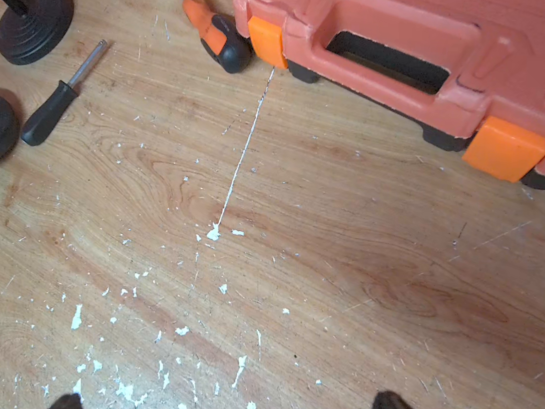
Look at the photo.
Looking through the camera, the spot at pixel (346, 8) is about 267mm away.
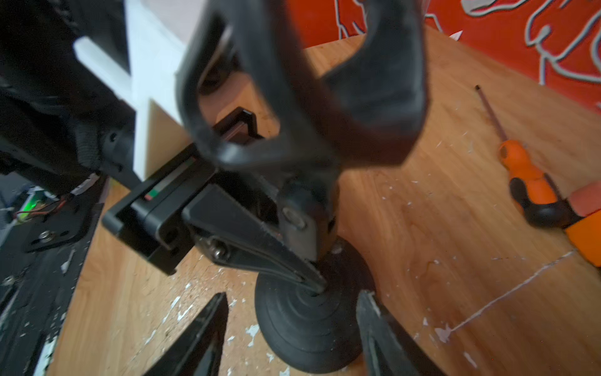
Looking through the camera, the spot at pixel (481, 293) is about 191mm away.
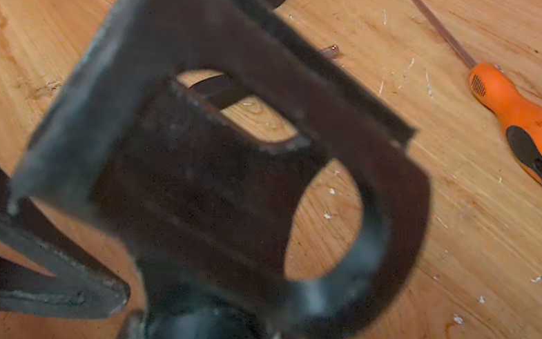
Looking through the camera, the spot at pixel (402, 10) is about 452mm away.
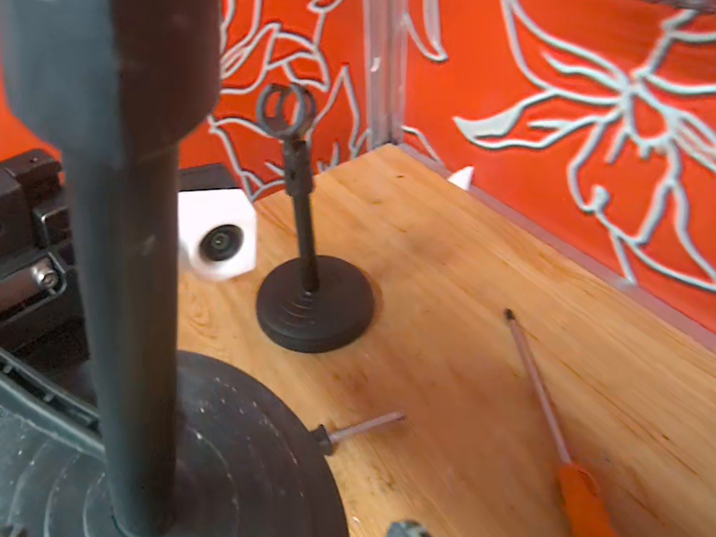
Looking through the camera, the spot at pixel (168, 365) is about 95mm away.
